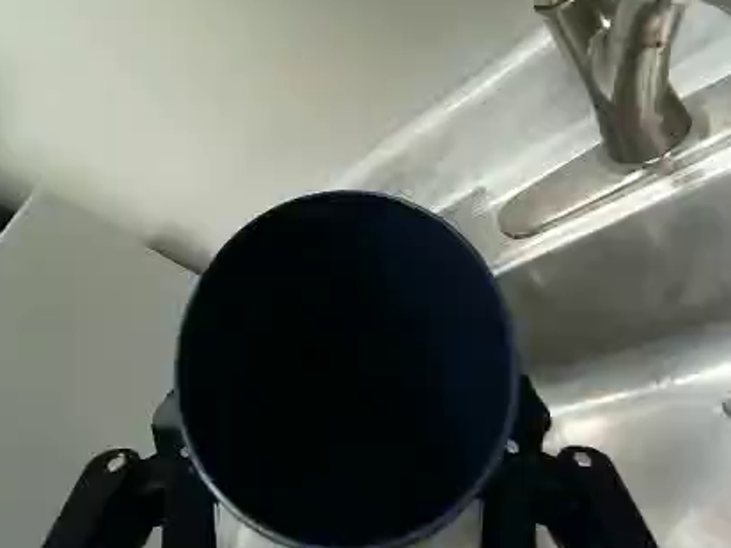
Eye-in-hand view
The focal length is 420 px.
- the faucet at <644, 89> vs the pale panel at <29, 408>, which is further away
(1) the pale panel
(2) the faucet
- 1
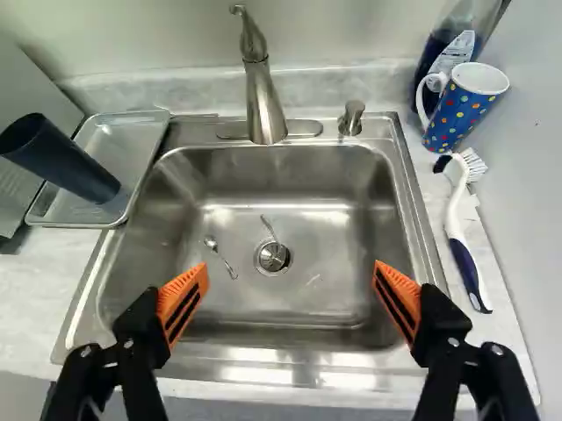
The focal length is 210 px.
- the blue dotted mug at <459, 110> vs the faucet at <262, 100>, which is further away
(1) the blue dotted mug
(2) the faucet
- 1
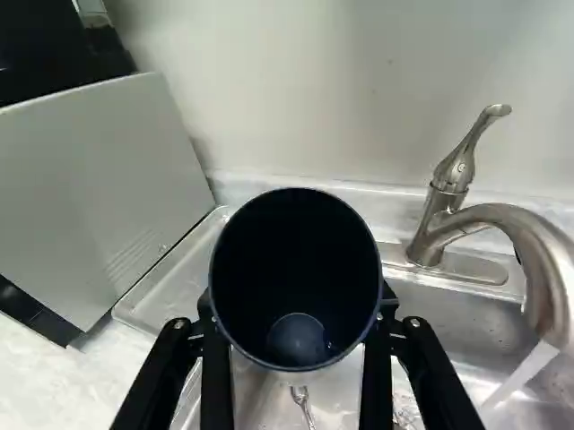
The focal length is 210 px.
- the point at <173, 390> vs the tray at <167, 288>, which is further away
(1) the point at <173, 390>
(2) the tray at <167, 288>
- 2
